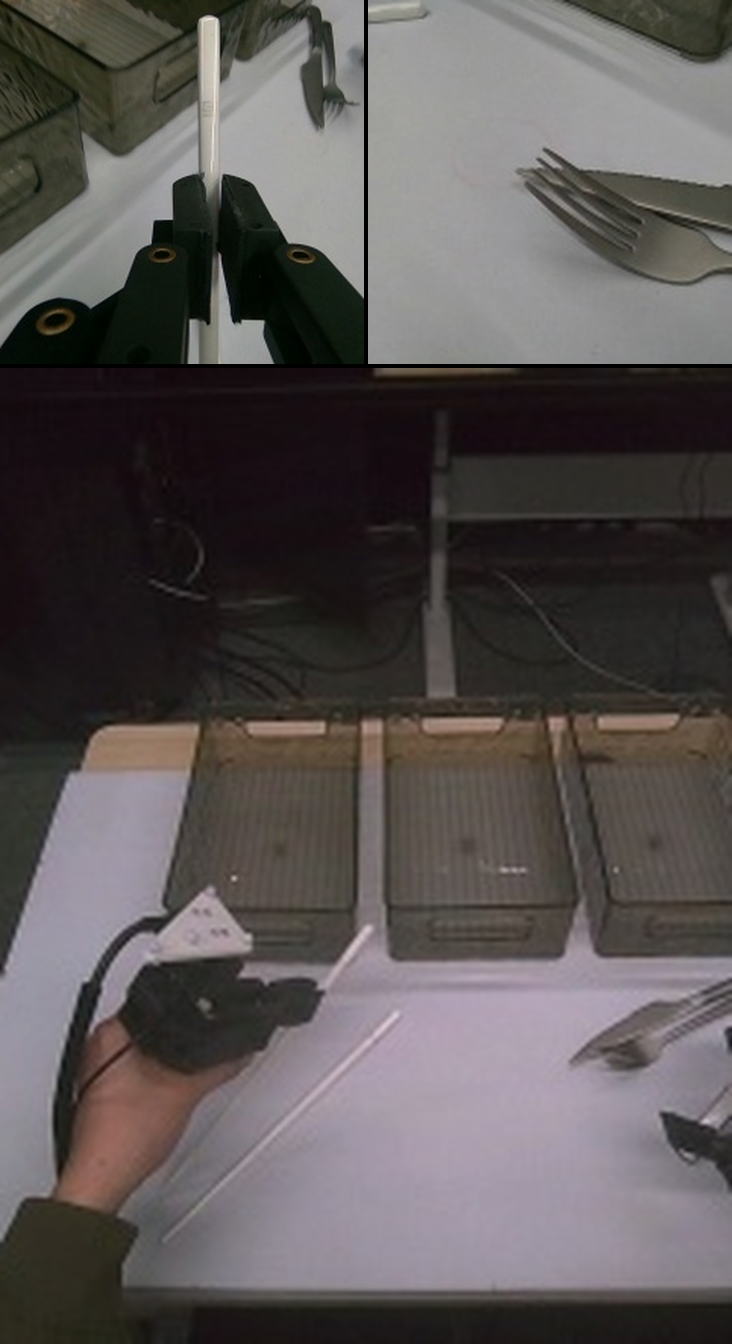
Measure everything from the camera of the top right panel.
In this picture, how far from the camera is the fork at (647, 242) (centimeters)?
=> 16.2 cm
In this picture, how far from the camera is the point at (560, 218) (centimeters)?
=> 17.3 cm
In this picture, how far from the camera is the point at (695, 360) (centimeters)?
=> 13.6 cm
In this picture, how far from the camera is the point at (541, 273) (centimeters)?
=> 15.9 cm
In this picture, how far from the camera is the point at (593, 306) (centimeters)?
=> 15.0 cm
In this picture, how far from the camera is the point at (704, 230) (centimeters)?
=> 16.6 cm
